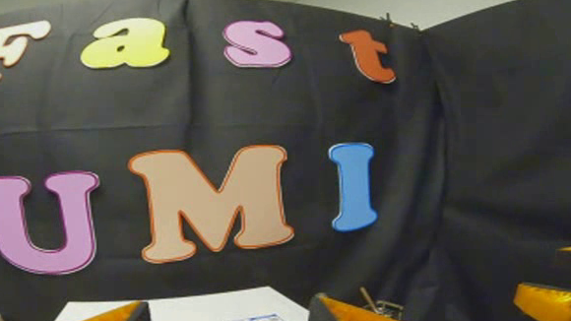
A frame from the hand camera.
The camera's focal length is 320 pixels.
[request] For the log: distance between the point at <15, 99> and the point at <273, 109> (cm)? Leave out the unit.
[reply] 55.8
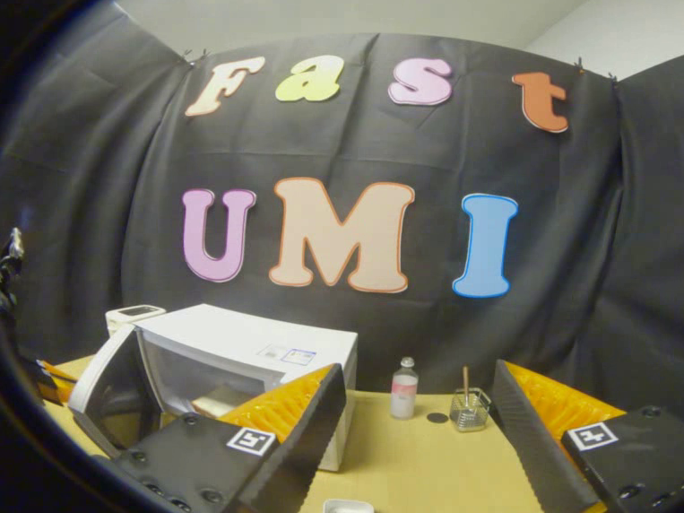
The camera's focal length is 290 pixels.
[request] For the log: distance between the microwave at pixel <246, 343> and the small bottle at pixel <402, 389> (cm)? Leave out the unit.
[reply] 38.2
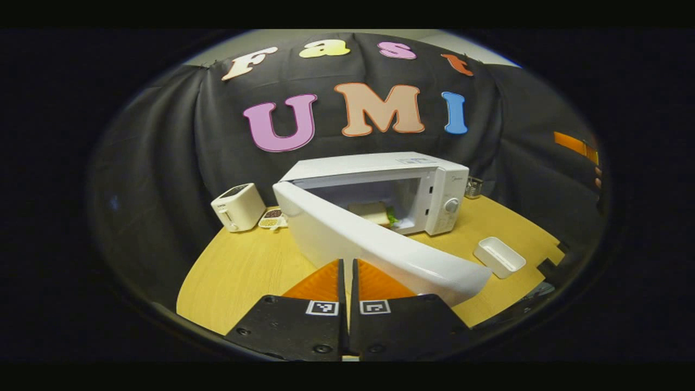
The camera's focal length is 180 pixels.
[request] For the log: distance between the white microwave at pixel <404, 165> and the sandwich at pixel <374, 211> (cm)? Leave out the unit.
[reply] 16.0
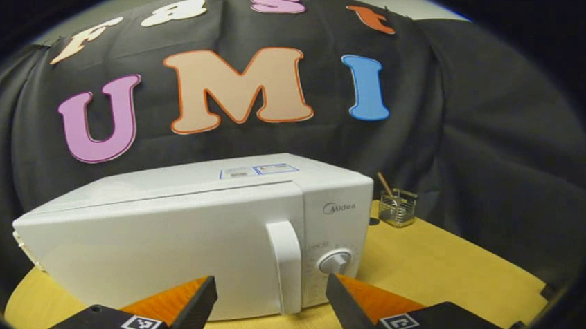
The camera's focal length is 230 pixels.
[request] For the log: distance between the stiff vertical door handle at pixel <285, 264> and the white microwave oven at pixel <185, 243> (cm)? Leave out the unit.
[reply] 9.0
